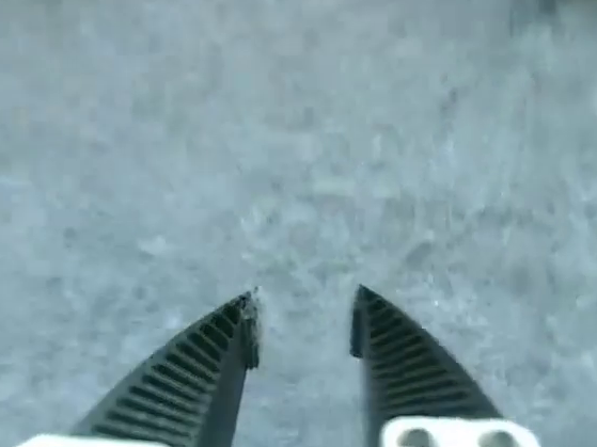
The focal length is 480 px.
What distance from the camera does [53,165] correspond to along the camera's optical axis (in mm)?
212

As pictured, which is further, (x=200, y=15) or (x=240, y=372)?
(x=200, y=15)

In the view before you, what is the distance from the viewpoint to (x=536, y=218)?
15.3 centimetres

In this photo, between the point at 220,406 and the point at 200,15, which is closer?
the point at 220,406

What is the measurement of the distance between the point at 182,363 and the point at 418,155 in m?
0.109

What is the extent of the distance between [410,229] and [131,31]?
0.511 feet

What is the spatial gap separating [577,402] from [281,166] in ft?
0.390

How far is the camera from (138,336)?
7.08 inches

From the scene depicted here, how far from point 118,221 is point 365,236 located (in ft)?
0.332

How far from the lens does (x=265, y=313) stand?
6.64 inches

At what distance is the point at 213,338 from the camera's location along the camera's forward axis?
0.354ft

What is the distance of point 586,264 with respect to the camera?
5.73 inches

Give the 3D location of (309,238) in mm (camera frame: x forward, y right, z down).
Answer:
(171, 4, 5)

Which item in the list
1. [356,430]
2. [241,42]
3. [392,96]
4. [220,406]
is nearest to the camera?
[220,406]

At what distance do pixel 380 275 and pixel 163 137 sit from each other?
0.106 m

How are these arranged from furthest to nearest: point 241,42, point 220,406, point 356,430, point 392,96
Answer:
point 241,42, point 392,96, point 356,430, point 220,406

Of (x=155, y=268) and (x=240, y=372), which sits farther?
(x=155, y=268)

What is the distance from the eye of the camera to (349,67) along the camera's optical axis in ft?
0.605

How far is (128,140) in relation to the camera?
0.670ft

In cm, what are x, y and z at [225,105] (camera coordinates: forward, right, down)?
(19.5, -2.9, -4.8)

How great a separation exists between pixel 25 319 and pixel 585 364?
202mm

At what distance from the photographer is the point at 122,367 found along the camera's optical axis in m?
0.179

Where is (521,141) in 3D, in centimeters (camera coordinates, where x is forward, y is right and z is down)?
(16.0, 7.3, -2.7)
